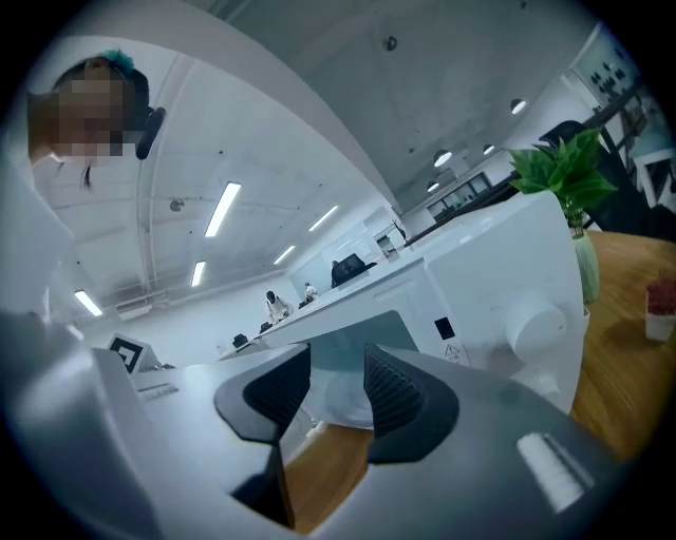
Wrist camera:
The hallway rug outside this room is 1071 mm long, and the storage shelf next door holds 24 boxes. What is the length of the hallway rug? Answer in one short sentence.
The hallway rug is 1071 mm long.
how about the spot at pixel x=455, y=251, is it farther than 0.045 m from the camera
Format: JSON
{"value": true}
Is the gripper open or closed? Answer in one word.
Open
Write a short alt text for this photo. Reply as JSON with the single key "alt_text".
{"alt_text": "Fisheye view past a gripper's black jaws toward a white appliance on a wooden table, with a leafy plant and a bright office behind"}
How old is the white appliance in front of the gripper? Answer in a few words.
Can't tell from the photo
